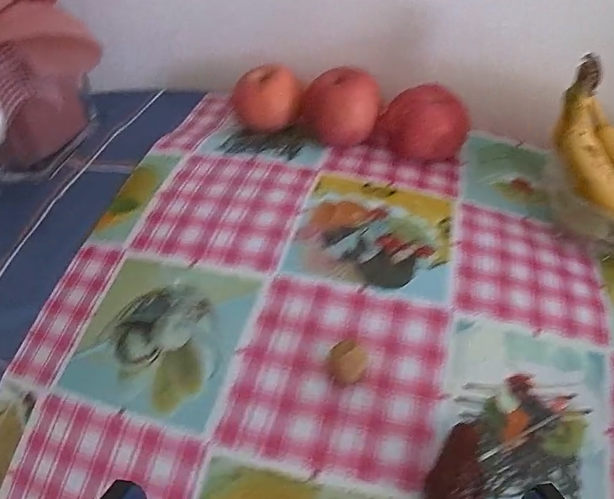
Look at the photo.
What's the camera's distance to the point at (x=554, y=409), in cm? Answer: 23.7 centimeters
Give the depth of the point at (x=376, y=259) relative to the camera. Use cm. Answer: 31.6 centimeters
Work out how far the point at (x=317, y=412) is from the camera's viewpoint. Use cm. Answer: 24.3 centimeters
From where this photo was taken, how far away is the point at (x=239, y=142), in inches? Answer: 16.8 inches
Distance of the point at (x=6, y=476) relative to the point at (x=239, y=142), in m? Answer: 0.346 meters
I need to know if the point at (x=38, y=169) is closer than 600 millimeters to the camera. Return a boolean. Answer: True
